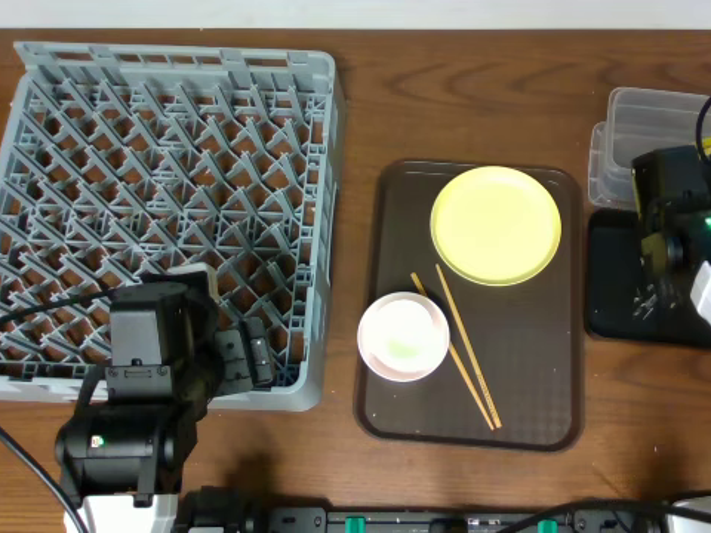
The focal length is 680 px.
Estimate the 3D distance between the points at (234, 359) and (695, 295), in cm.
41.5
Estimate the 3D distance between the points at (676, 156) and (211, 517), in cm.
56.9
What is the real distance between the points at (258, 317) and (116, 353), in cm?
16.7
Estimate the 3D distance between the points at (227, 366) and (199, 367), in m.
0.055
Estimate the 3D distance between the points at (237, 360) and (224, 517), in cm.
16.8
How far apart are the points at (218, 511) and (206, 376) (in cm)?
17.8
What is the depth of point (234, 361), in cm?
64.5
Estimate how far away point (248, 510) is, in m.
0.707
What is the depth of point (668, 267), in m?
0.566
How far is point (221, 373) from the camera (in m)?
0.629
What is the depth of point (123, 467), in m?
0.464
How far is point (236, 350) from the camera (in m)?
0.642
